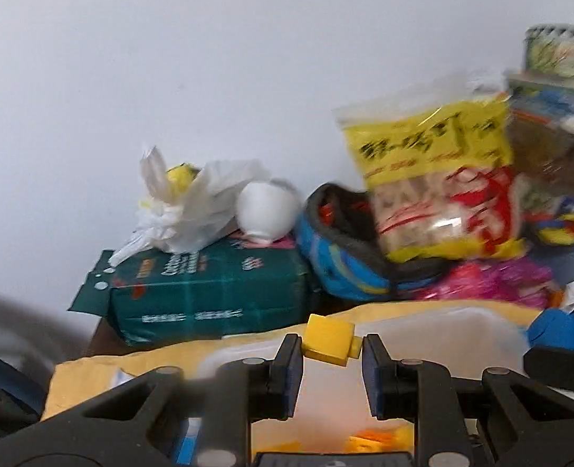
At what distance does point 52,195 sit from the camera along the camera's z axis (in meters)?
0.604

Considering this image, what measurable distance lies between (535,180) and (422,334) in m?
0.329

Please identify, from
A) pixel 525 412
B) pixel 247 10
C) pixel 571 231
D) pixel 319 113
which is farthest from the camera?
pixel 319 113

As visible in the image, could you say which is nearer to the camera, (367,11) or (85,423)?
(85,423)

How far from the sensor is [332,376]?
0.314 meters

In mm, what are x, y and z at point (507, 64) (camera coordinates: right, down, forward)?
(372, -301, 558)

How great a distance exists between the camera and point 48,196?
60.3 centimetres

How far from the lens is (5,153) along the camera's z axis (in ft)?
1.832

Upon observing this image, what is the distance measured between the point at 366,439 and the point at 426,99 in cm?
47.5

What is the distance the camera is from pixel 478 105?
52.2 centimetres

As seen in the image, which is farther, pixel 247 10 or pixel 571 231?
pixel 247 10

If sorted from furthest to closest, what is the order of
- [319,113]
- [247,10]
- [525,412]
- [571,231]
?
[319,113]
[247,10]
[571,231]
[525,412]

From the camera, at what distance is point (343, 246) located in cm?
49.2

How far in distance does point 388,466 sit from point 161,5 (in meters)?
0.631

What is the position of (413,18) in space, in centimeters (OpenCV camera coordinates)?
(18.9, -34.3, 53.2)

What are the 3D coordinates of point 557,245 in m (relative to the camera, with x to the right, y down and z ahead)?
(0.365, 0.012, 0.443)

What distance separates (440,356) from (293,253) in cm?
26.1

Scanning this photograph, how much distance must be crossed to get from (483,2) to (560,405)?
0.673 m

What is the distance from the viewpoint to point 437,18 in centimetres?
53.1

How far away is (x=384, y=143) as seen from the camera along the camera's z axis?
572 millimetres

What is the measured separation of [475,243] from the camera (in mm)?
481

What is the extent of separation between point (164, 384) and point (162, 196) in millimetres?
378

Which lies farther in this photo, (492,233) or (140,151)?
(140,151)
